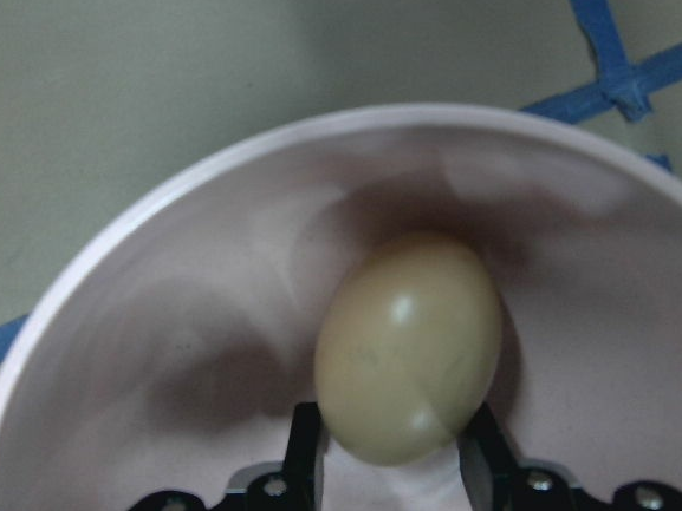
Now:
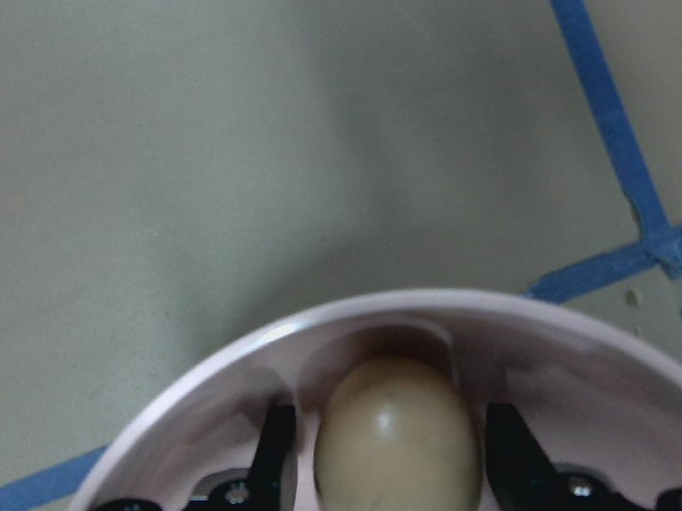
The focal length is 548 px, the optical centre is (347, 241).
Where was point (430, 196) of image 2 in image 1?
[367, 34]
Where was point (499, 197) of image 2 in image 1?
[443, 34]
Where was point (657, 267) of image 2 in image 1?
[614, 109]
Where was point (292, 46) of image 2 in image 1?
out of view
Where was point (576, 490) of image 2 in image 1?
on the gripper
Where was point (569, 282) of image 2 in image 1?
hidden
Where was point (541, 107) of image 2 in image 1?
out of view
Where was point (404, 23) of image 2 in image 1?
out of view
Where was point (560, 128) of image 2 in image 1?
out of view
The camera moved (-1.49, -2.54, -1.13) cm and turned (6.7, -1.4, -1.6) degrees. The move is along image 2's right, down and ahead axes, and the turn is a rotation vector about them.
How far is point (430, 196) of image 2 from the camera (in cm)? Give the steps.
Same point in image 1: (367, 34)
Lens distortion: small
With the camera's turn undone = (367, 34) rotated by (-6.7, 1.4, 1.6) degrees = (384, 105)
Disparity in y = 105 - 196 = -91 px
Pixels from centre = 105 - 241 = -136 px
Depth = (focal length · move down - pixels from centre · move ahead) / disparity = (548 · (-2.54) - (-136) · (-1.13)) / (-91) = (-1391.92 - 153.68) / (-91) = -1545.6 / (-91) = 17.0 cm
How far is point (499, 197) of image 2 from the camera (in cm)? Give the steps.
Same point in image 1: (443, 34)
Lens distortion: small
With the camera's turn undone = (443, 34) rotated by (-6.7, 1.4, 1.6) degrees = (458, 106)
Disparity in y = 106 - 197 = -91 px
Pixels from centre = 106 - 241 = -135 px
Depth = (focal length · move down - pixels from centre · move ahead) / disparity = (548 · (-2.54) - (-135) · (-1.13)) / (-91) = (-1391.92 - 152.55) / (-91) = -1544.47 / (-91) = 17.0 cm
